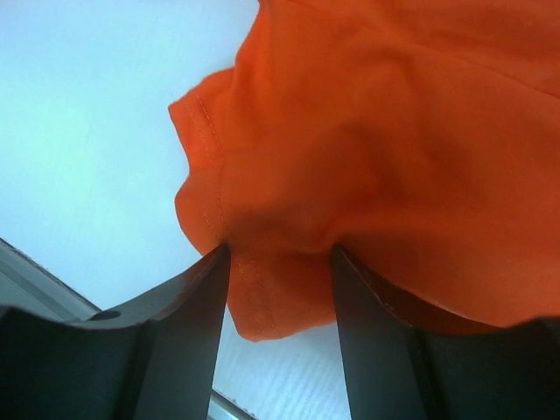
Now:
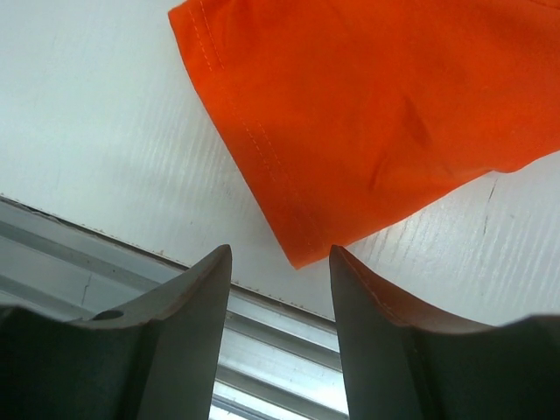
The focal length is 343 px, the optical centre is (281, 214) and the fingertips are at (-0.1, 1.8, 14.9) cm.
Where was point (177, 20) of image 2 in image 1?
[176, 115]
